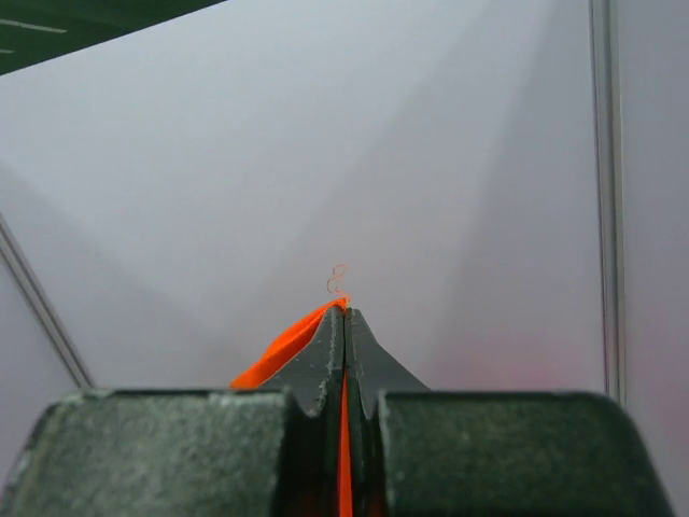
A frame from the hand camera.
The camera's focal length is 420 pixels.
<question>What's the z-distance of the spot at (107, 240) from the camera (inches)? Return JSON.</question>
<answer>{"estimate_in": 34.7}</answer>
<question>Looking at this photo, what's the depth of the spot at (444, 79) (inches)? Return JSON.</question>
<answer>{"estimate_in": 26.7}</answer>
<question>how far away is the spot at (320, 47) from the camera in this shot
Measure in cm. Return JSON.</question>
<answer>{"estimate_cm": 68.4}</answer>
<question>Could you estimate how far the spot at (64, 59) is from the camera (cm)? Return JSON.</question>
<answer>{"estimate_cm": 75.3}</answer>
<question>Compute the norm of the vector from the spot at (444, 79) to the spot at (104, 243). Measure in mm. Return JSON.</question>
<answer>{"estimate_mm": 746}</answer>
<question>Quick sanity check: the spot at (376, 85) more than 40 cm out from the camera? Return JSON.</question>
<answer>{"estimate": true}</answer>
